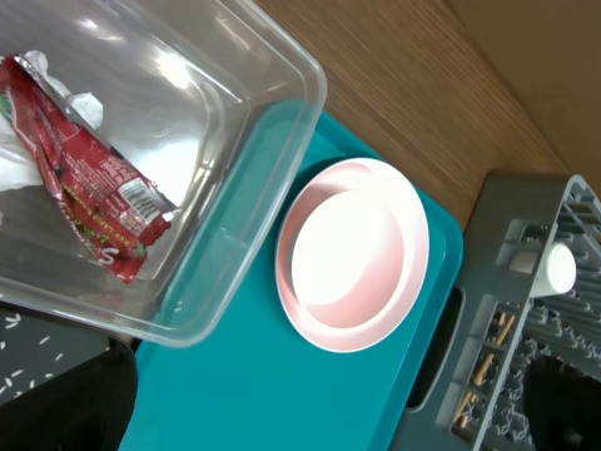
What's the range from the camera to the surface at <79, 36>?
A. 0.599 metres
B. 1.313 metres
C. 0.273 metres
C
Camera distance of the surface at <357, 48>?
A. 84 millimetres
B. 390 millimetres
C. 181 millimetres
B
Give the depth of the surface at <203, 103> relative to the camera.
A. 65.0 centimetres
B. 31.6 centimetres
B
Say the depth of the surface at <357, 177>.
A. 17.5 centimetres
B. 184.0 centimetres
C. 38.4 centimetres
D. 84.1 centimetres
C
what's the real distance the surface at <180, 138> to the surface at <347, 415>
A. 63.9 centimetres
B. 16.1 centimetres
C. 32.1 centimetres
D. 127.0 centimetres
C
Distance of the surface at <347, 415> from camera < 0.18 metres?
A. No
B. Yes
A
